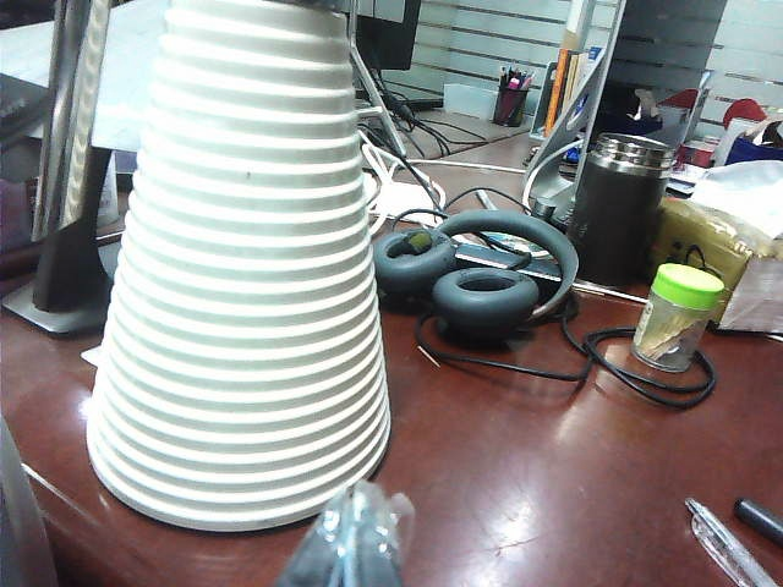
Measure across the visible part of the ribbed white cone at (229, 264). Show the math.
Physical size ≈ 12.1 cm
Endpoints: (121, 245), (374, 291)
Size in pixels = √((374 - 121)² + (291 - 245)²) = 257 px
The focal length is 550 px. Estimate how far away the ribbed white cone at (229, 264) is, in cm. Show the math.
Distance = focal length · physical size / size in pixels = 550 · 12.1 / 257 = 25.9 cm
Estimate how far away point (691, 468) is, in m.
0.358
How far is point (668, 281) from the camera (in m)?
0.449
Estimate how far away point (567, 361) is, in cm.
46.2
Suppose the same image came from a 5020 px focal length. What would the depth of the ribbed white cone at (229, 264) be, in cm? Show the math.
Distance = focal length · physical size / size in pixels = 5020 · 12.1 / 257 = 236.4 cm
